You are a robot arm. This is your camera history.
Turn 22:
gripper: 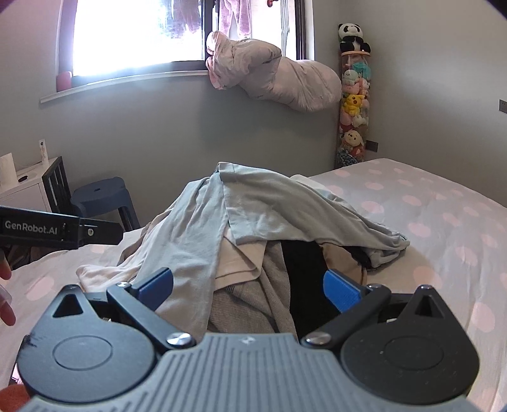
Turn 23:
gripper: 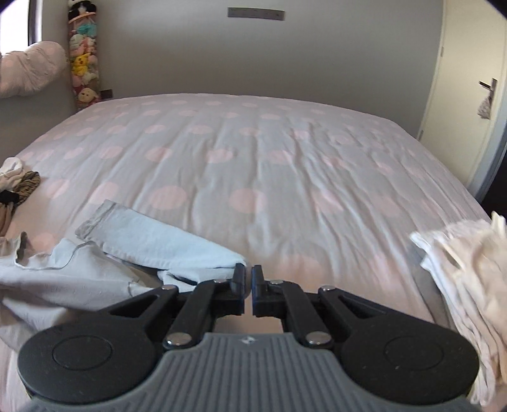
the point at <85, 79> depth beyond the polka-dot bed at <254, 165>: 0.95m.
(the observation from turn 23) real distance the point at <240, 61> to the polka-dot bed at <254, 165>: 1.53m.
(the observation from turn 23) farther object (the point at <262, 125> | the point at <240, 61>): The point at <240, 61>.
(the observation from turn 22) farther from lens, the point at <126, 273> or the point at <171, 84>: The point at <171, 84>.
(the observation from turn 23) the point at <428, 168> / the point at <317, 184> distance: 0.51m.
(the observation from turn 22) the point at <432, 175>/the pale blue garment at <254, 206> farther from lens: The point at <432, 175>.
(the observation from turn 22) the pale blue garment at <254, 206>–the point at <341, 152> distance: 1.94m.
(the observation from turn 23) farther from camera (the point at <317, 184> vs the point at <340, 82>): The point at <340, 82>.
